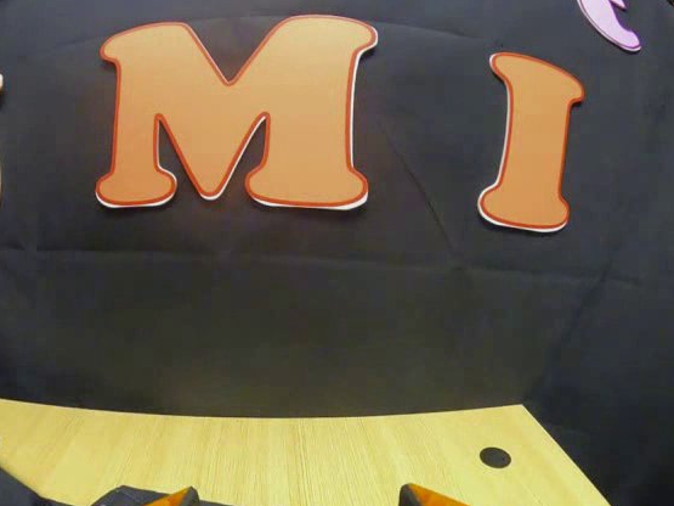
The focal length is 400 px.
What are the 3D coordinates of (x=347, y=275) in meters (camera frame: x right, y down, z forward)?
(0.016, 0.035, 0.545)

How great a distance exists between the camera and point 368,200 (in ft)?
1.68

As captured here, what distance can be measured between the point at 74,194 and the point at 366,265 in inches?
17.16

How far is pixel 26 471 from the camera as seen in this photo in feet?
1.16

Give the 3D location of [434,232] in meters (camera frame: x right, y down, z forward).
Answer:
(0.136, -0.035, 0.537)

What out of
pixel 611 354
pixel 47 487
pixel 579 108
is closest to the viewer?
pixel 47 487

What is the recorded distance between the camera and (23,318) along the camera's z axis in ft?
1.65

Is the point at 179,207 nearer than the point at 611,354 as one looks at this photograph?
Yes

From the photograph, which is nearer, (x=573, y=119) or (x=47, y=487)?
(x=47, y=487)

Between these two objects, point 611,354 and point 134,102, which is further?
point 611,354

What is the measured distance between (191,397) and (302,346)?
0.726 feet

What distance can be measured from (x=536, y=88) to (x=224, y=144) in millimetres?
449

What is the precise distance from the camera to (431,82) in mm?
471

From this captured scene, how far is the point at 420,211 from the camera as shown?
52.6 centimetres

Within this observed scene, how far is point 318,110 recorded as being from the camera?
471 millimetres

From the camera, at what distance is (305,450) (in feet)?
1.72

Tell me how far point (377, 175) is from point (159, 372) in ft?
1.56

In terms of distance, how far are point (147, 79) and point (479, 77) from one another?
1.434 feet

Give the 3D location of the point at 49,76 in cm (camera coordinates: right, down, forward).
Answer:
(-39.6, -33.1, 40.4)

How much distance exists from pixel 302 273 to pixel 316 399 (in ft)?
0.83

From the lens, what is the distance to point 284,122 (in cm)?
47.1

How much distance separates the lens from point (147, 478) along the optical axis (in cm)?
41.1

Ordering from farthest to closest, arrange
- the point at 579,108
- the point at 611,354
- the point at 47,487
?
the point at 611,354 → the point at 579,108 → the point at 47,487
